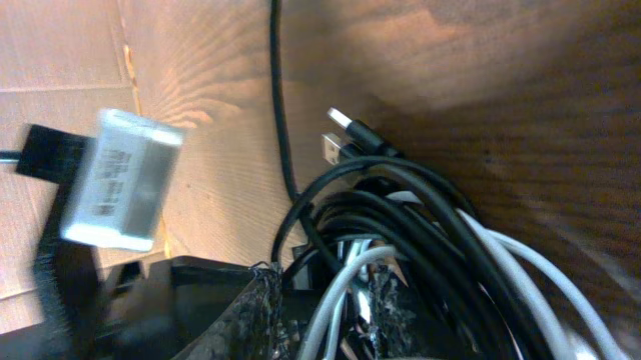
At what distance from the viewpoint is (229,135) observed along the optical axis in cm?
27.0

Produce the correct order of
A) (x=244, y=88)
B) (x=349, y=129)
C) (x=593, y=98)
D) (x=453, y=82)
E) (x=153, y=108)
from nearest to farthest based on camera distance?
1. (x=593, y=98)
2. (x=453, y=82)
3. (x=349, y=129)
4. (x=244, y=88)
5. (x=153, y=108)

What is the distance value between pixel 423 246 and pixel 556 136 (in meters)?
0.05

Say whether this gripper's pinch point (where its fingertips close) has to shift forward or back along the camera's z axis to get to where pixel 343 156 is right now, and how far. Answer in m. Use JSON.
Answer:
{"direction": "forward", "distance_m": 0.042}

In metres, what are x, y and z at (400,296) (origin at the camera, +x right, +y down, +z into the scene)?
(0.019, 0.028, 0.076)

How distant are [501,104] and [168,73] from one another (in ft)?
1.39

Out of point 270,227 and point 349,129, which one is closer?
point 349,129

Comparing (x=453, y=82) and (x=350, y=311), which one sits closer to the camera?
(x=453, y=82)

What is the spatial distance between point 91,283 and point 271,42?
146 millimetres

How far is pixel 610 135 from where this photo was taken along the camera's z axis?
0.07m

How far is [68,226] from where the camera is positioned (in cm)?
9.7

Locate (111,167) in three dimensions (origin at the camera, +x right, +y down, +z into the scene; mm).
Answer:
(-64, -3, 101)

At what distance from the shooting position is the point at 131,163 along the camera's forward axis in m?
0.10

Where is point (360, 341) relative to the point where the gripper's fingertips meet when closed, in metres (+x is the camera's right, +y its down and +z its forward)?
(0.018, 0.035, 0.044)

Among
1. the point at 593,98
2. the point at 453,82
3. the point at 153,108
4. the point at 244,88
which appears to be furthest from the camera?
the point at 153,108

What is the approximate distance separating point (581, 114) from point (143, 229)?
0.13m

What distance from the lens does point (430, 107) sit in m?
0.11

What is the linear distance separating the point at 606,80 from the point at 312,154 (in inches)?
4.71

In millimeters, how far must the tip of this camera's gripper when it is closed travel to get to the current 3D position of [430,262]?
37

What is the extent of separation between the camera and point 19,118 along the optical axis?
1.992 ft

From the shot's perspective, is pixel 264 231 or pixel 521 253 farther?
pixel 264 231

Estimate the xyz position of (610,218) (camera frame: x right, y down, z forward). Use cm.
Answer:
(6.6, 0.9, 7.3)

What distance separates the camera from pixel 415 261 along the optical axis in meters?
0.10

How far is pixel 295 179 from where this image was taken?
19.0cm

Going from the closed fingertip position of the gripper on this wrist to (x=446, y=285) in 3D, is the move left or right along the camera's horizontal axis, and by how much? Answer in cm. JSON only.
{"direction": "right", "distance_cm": 3.8}

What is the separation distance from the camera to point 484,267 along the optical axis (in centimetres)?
8.6

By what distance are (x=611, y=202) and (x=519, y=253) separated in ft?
0.08
